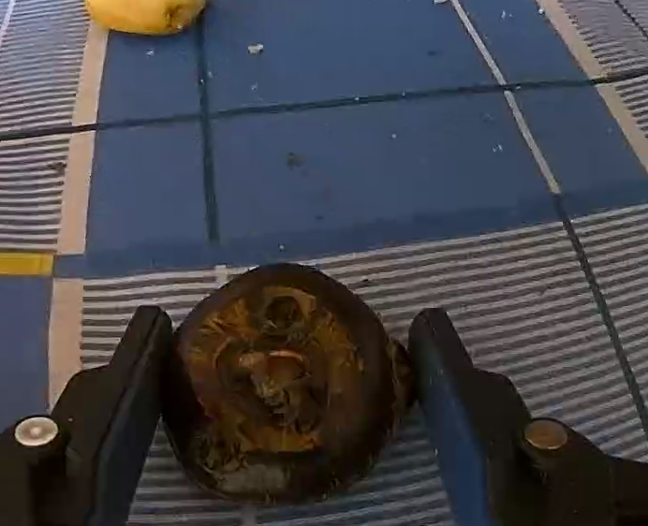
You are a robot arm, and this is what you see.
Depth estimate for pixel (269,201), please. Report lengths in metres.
It's about 0.144 metres away.

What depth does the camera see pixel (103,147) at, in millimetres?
I'd estimate 150 millimetres.

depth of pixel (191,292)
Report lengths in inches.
It's roughly 5.1 inches from the lens.

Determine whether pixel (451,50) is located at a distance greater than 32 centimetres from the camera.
no

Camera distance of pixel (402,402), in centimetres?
Approximately 10.9 centimetres.

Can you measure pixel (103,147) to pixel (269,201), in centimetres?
They're about 5.0 centimetres apart.

